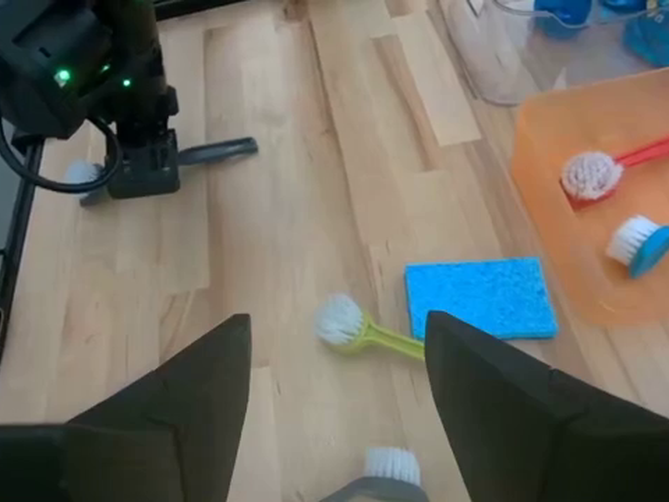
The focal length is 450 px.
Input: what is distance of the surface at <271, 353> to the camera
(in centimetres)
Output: approx. 36.0 centimetres
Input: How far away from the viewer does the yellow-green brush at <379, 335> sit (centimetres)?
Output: approx. 33.7 centimetres
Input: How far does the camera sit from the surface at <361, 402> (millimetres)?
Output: approx. 337 millimetres
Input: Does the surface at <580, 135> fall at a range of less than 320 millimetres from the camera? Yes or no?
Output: no
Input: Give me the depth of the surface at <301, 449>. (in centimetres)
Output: approx. 32.4 centimetres
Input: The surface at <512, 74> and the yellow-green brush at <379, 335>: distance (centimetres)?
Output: approx. 32.2 centimetres
